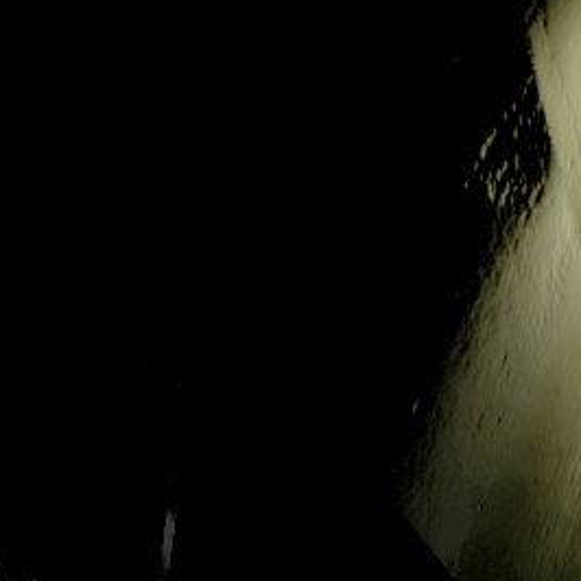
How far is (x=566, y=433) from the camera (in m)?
1.95

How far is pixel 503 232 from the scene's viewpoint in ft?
4.78

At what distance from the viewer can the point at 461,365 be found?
141 centimetres

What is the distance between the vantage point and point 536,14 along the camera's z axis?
92.4 inches

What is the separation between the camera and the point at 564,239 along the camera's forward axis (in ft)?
5.64

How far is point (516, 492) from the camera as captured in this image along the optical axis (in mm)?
1732
